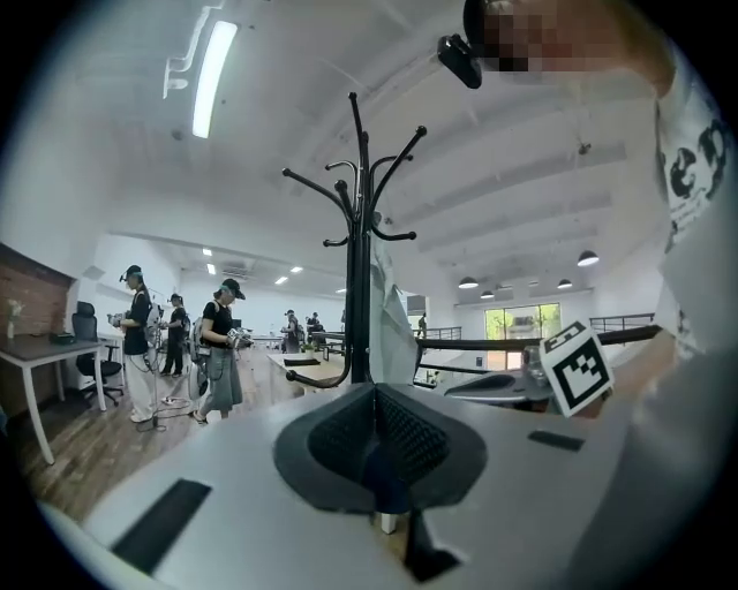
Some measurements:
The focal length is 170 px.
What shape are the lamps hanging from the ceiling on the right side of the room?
They are dome-shaped.
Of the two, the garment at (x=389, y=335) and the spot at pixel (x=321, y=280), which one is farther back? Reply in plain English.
The spot at pixel (x=321, y=280).
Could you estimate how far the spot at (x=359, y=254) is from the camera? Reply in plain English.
The spot at (x=359, y=254) sits about 1.2 feet away.
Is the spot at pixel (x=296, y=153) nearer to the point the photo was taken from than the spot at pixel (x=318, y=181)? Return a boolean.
True
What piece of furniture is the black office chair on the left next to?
The black office chair is next to a desk.
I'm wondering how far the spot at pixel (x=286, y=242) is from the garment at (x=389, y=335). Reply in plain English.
Around 9.6 feet, point to point.
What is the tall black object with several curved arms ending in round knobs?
It is a coat rack.
